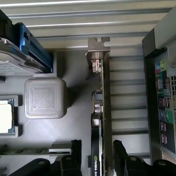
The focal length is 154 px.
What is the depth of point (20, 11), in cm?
26.3
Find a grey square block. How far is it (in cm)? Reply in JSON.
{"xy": [45, 97], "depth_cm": 10.6}
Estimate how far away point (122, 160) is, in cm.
10.0
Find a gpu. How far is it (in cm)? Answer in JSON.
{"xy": [101, 104], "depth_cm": 17.0}
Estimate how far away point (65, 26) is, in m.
0.26
